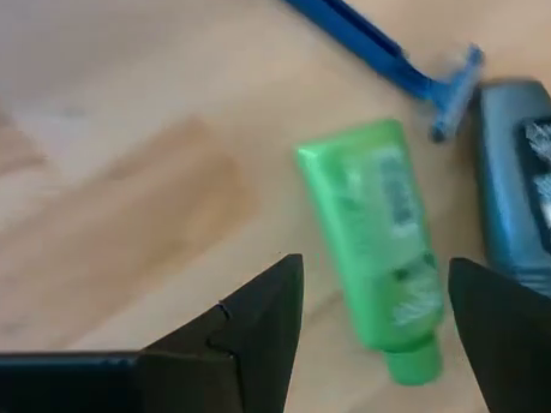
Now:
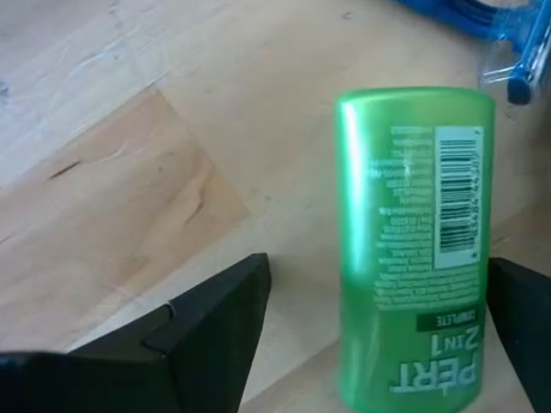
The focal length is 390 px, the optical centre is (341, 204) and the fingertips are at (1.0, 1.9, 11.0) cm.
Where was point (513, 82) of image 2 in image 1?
[433, 127]
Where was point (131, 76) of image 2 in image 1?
[177, 107]
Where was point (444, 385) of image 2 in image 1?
[422, 311]
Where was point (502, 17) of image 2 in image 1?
[434, 86]
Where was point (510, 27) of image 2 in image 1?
[438, 92]
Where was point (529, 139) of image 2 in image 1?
[452, 162]
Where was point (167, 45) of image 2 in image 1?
[204, 88]
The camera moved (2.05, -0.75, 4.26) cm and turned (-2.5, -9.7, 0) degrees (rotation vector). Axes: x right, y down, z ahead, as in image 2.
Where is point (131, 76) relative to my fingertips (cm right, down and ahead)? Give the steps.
In image 1: (177, 107)
Lens distortion: small
Without the rotation = (177, 107) rotated by (2.5, 9.7, 0) degrees = (249, 94)
Shift in x = 249 − 131 = 118 px
Pixels from centre = 249 − 341 = -92 px
Depth = (focal length × move right − pixels from centre × move ahead) / shift = (390 × 2.05 − (-92) × 4.26) / 118 = (799.5 − (-391.92)) / 118 = 1191.42 / 118 = 10.1 cm
Right of the camera = (x − centre x) × depth / focal length = (131 − 341) × 10.1 / 390 = -5.4 cm
Down from the camera = (y − centre y) × depth / focal length = (76 − 204) × 10.1 / 390 = -3.3 cm
Offset = (right, down, depth) − fingertips = (-5.4, -3.3, 10.1) − (1.0, 1.9, 11.0) = (-6.4, -5.2, -0.9) cm
Between the fingers? no
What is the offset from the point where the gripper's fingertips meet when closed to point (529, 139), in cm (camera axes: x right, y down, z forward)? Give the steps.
In image 1: (452, 162)
Lens distortion: small
Without the rotation = (452, 162) rotated by (2.5, 9.7, 0) degrees = (529, 141)
Shift in y = 141 − 139 = 2 px, too small to triangulate
Depth ≈ 11.0 cm
Right of the camera = (x − centre x) × depth / focal length = (529 − 341) × 11.0 / 390 = 5.3 cm
Down from the camera = (y − centre y) × depth / focal length = (139 − 204) × 11.0 / 390 = -1.8 cm
Offset = (right, down, depth) − fingertips = (5.3, -1.8, 11.0) − (1.0, 1.9, 11.0) = (4.3, -3.7, 0.0) cm
Between the fingers? no
